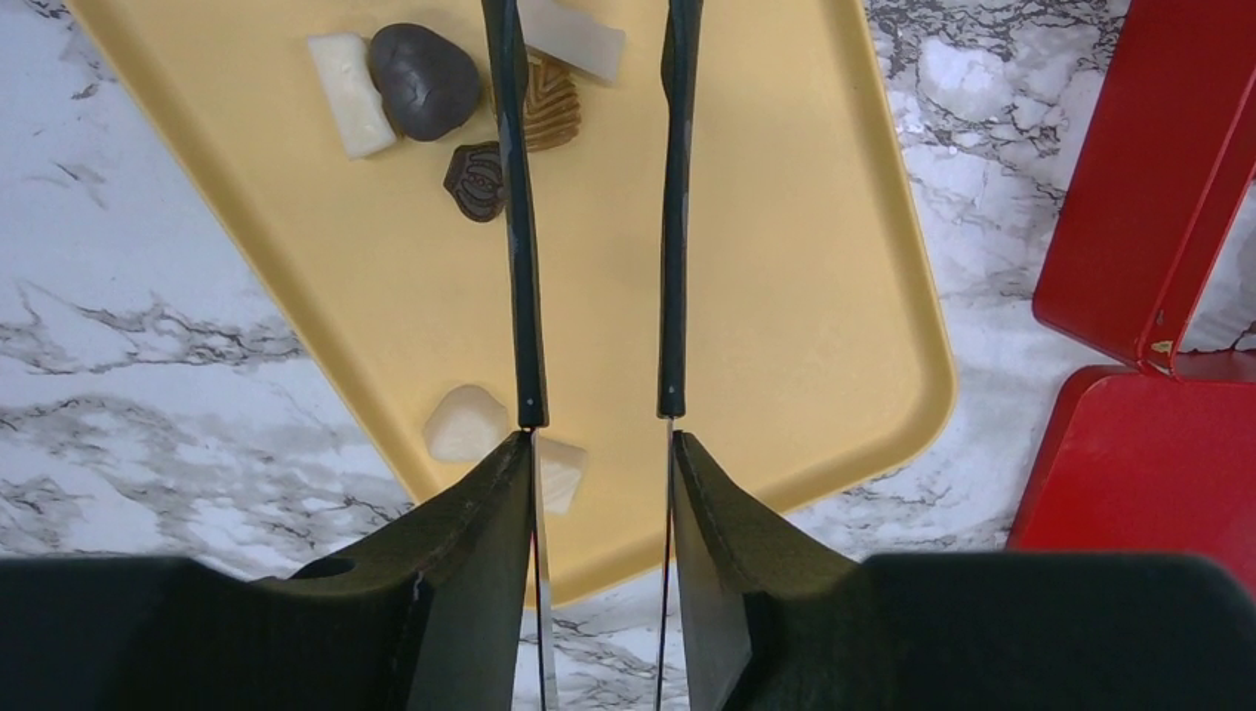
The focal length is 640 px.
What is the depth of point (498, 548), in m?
0.092
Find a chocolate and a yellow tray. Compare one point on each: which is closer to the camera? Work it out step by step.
Chocolate: pixel (473, 177), depth ≈ 21.2 cm
Yellow tray: pixel (822, 376), depth ≈ 26.7 cm
Comparison: 21.2 < 26.7
Closer: chocolate
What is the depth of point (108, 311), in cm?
23.2
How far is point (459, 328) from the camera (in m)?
0.245
